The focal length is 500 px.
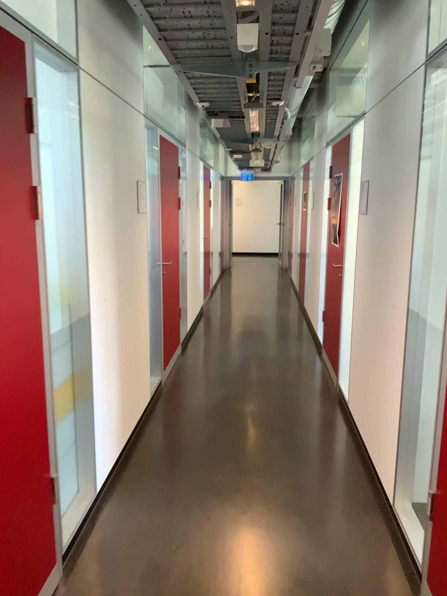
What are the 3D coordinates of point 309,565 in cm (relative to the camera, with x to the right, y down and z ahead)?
(38, 119, 217)

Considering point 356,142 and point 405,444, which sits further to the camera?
point 356,142

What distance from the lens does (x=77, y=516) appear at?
2418mm

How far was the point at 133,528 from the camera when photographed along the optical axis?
7.91 feet

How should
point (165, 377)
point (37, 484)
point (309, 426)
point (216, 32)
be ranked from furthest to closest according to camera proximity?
point (165, 377) → point (309, 426) → point (216, 32) → point (37, 484)

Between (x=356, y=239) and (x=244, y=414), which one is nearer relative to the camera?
(x=356, y=239)

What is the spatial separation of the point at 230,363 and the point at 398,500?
2409 mm

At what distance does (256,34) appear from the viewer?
2.32m

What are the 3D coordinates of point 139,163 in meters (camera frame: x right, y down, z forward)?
(-0.51, -0.79, 3.08)

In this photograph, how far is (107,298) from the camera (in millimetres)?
2766

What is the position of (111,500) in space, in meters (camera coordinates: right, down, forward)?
(-0.59, 1.10, 2.63)

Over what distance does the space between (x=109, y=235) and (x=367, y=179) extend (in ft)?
5.31

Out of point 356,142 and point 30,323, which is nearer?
point 30,323

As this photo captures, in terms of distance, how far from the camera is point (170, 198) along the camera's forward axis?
4.22 meters

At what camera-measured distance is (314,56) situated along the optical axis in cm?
255

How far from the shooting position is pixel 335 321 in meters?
4.41

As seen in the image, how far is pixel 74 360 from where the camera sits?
2.37m

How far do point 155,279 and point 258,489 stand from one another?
187 centimetres

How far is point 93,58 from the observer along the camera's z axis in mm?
2414

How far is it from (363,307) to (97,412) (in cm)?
176

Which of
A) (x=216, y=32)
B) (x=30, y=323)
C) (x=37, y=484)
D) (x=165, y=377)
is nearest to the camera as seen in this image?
(x=30, y=323)

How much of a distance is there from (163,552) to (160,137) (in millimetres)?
2954

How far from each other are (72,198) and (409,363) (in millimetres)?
1712
